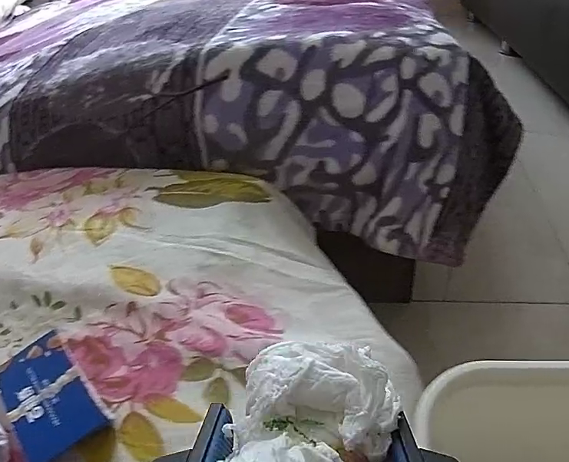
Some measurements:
<question>please estimate depth for pixel (311, 290)</question>
<answer>337 mm</answer>
<question>please estimate depth for pixel (408, 295)</question>
<answer>637 mm</answer>
<question>please estimate depth for pixel (64, 130)</question>
<answer>513 mm</answer>
<question>please estimate depth for pixel (243, 57)</question>
<answer>479 mm</answer>
<question>please estimate depth for pixel (365, 160)</question>
<answer>452 mm</answer>
